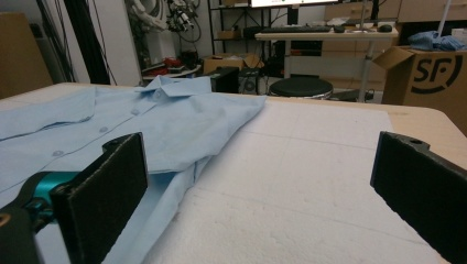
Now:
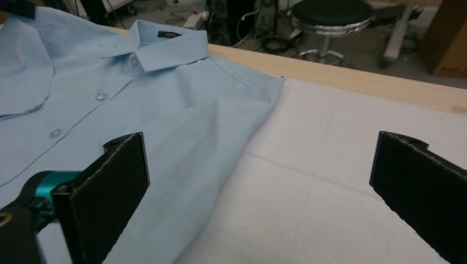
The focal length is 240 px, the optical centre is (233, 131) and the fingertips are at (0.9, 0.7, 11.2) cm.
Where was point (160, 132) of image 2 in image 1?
[181, 124]
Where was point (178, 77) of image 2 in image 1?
[192, 101]
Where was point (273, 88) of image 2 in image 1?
[259, 100]
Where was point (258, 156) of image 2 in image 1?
[251, 132]
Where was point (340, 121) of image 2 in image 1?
[306, 116]
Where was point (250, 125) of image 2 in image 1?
[245, 116]
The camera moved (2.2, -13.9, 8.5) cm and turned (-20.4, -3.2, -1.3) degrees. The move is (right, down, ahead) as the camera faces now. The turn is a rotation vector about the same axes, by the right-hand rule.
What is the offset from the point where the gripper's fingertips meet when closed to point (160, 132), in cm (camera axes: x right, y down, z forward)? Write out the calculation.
Same point in image 1: (181, 124)
Lens distortion: small
With the camera's turn undone = (181, 124) rotated by (20.4, 3.2, 1.3) degrees = (193, 33)
Parallax in y = 33 - 132 = -99 px
Pixels from centre = 33 - 131 = -98 px
Depth = (focal length × move down - pixels from centre × move ahead) / parallax = (240 × (-13.9) - (-98) × 8.5) / (-99) = (-3336 - (-833)) / (-99) = -2503 / (-99) = 25.3 cm
Right of the camera = (x - centre x) × depth / focal length = (160 - 233) × 25.3 / 240 = -7.7 cm
Down from the camera = (y - centre y) × depth / focal length = (132 - 131) × 25.3 / 240 = 0.1 cm
From the fingertips = (right, down, depth) - fingertips = (-7.7, 0.1, 25.3) - (0.9, 0.7, 11.2) = (-8.6, -0.6, 14.1) cm
Would closing now pinch that exact spot? no
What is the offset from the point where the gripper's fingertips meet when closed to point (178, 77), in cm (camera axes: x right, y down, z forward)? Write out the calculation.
Same point in image 1: (192, 101)
Lens distortion: small
With the camera's turn undone = (192, 101) rotated by (20.4, 3.2, 1.3) degrees = (204, 6)
Parallax in y = 6 - 77 = -71 px
Pixels from centre = 6 - 131 = -125 px
Depth = (focal length × move down - pixels from centre × move ahead) / parallax = (240 × (-13.9) - (-125) × 8.5) / (-71) = (-3336 - (-1062.5)) / (-71) = -2273.5 / (-71) = 32.0 cm
Right of the camera = (x - centre x) × depth / focal length = (178 - 233) × 32.0 / 240 = -7.3 cm
Down from the camera = (y - centre y) × depth / focal length = (77 - 131) × 32.0 / 240 = -7.2 cm
From the fingertips = (right, down, depth) - fingertips = (-7.3, -7.2, 32.0) - (0.9, 0.7, 11.2) = (-8.2, -7.9, 20.8) cm
Would closing now pinch that exact spot? no
